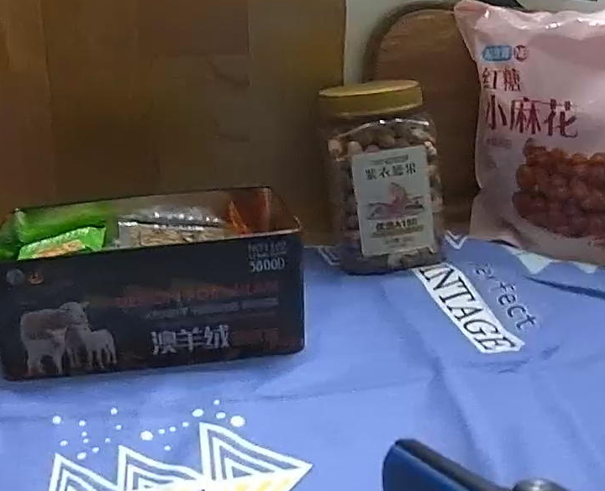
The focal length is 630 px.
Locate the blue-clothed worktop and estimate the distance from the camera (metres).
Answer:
(347, 394), 0.363 metres

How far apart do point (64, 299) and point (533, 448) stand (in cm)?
28.8

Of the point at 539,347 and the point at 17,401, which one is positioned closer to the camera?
the point at 17,401

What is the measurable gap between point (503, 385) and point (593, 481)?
0.294ft

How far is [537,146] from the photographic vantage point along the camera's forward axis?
52.9 centimetres

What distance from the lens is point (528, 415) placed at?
34.0 centimetres

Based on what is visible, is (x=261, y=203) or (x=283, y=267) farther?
(x=261, y=203)

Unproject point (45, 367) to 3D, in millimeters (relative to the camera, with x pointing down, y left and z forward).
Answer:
(78, 164, 373)

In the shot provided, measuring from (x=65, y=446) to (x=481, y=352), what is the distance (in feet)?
0.872

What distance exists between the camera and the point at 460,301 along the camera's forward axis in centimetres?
47.7

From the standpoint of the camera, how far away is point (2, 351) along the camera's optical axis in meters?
0.364

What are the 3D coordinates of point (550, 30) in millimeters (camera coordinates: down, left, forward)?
(-192, -227, 507)

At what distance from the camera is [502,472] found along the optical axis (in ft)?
0.958

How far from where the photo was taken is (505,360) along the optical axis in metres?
0.391

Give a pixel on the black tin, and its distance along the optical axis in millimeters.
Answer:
(144,304), 376 millimeters

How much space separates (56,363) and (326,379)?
17.2 centimetres

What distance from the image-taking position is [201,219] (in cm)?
49.8

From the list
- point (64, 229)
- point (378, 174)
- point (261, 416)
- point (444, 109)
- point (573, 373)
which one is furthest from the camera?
point (444, 109)

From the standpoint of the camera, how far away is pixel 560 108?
0.508 meters
